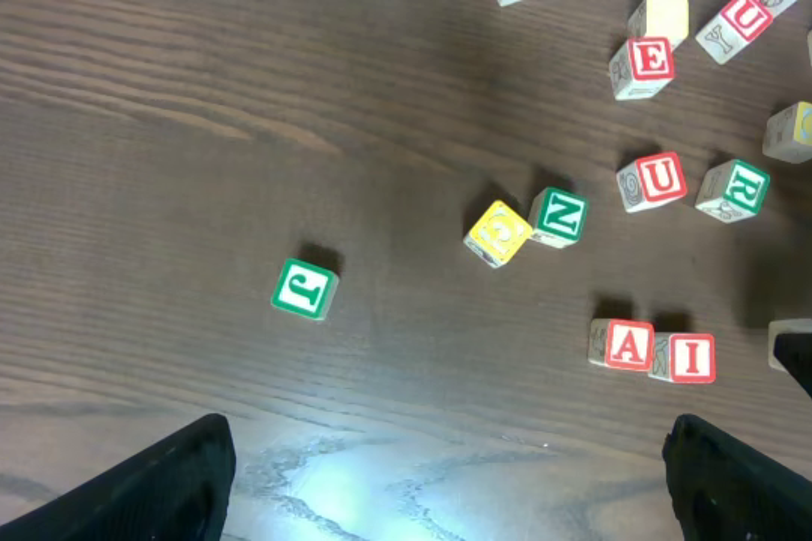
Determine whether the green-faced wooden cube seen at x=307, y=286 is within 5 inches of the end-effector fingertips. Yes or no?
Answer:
No
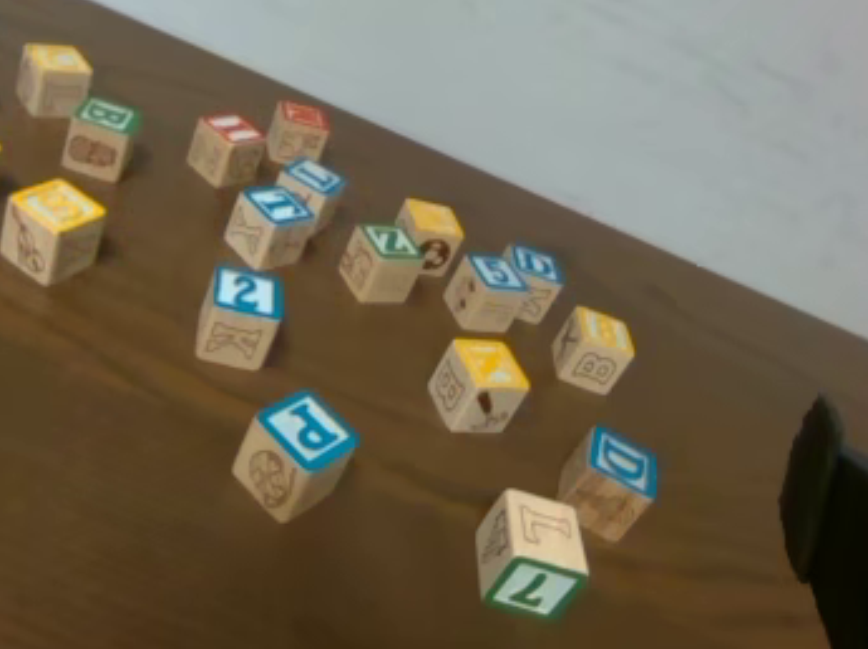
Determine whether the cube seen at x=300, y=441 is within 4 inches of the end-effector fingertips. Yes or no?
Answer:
No
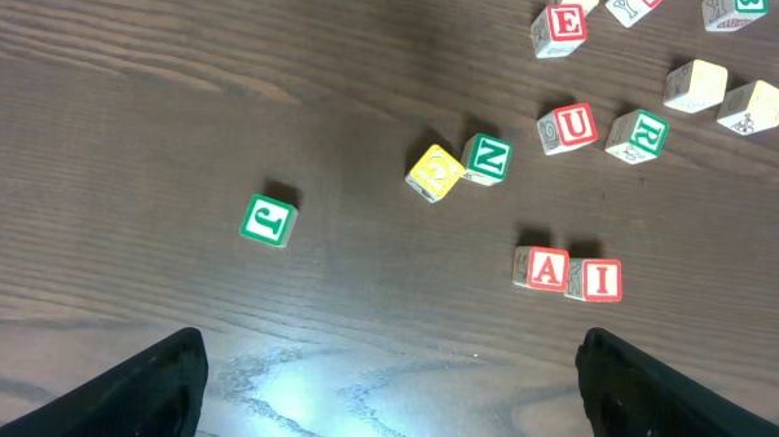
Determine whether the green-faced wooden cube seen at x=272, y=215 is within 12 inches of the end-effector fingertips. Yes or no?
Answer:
Yes
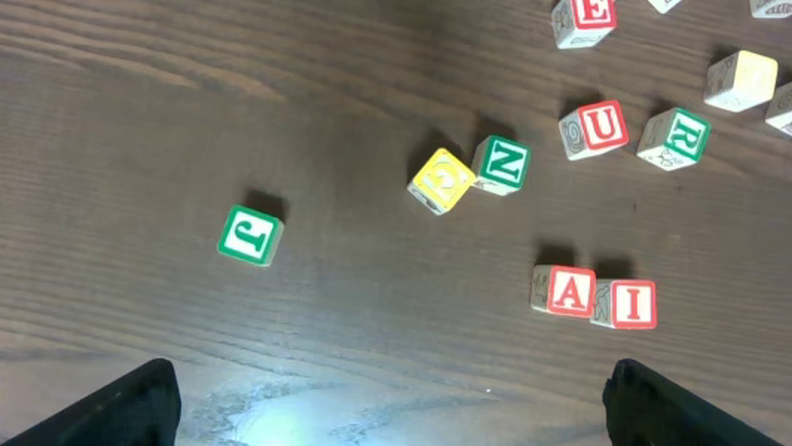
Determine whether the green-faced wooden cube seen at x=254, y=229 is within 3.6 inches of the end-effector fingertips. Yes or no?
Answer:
No
